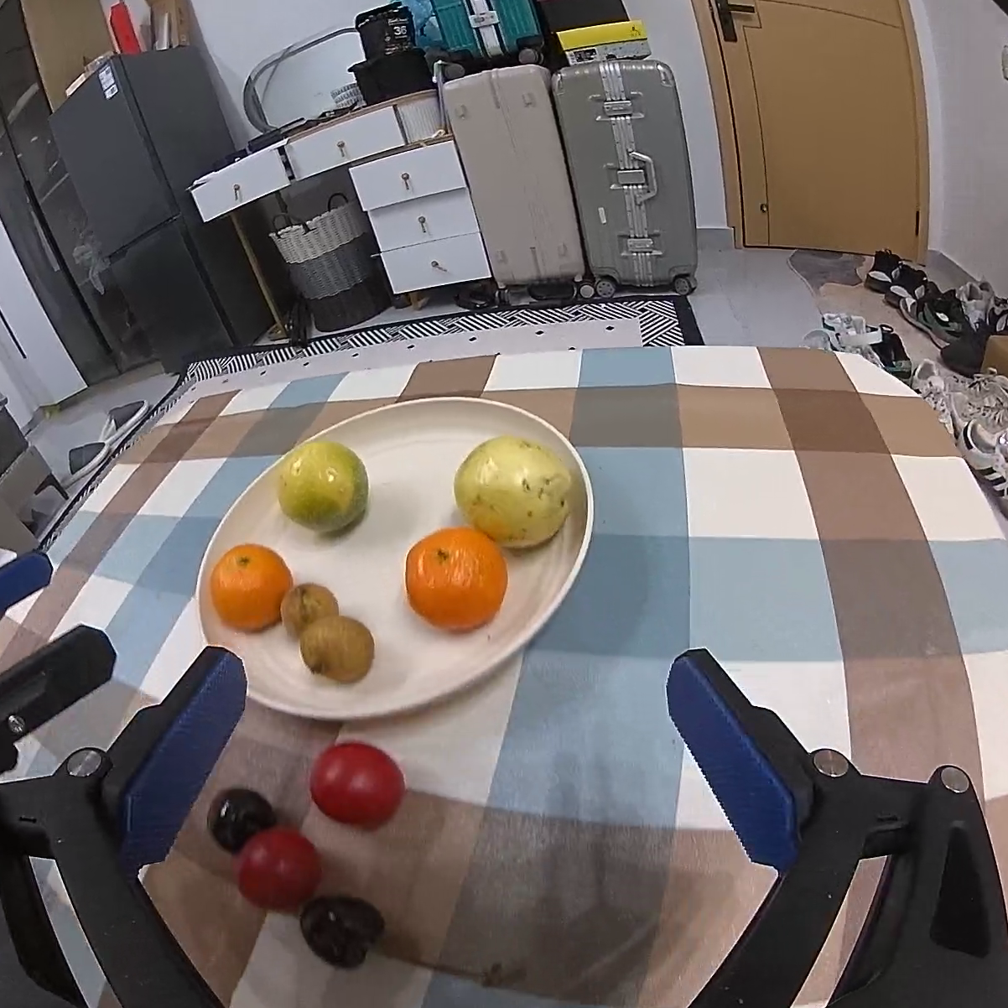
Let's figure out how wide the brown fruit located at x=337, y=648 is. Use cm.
3.0 centimetres.

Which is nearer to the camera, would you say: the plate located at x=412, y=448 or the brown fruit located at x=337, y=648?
The brown fruit.

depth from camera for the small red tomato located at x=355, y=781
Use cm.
14.8 centimetres.

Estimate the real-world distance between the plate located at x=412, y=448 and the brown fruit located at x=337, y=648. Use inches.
5.8 inches.

